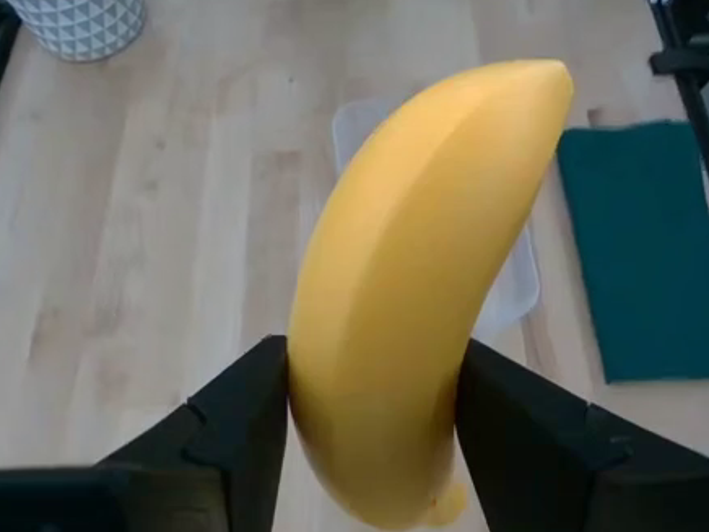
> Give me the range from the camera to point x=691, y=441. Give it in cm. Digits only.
40.2
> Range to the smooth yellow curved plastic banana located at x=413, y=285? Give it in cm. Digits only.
8.9
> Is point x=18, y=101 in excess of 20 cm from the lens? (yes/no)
yes
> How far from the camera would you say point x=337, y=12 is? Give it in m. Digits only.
0.595
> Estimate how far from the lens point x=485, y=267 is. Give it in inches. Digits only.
3.7
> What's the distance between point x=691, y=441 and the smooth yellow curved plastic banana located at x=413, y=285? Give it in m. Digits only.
0.416
